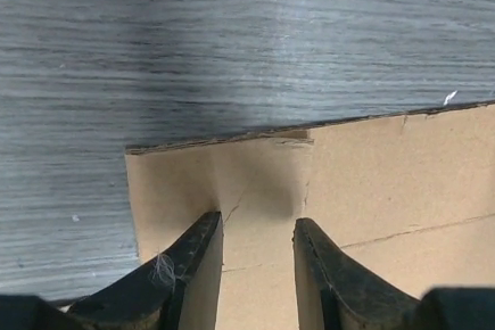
<question>How far left/right must the TCP travel to sit in line with the cardboard @ (446, 198)? (Unit: metres) Reply in plain English.</question>
<answer>0.081 m to the right to line up with the cardboard @ (446, 198).</answer>
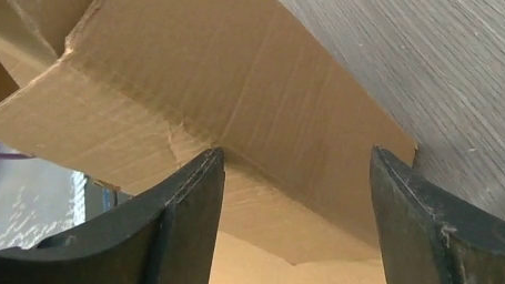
<question>How far left/right must the TCP travel to sit in line with the cardboard @ (148, 52)? (Unit: metres) Reply in plain English.</question>
<answer>0.041 m to the left to line up with the cardboard @ (148, 52).</answer>
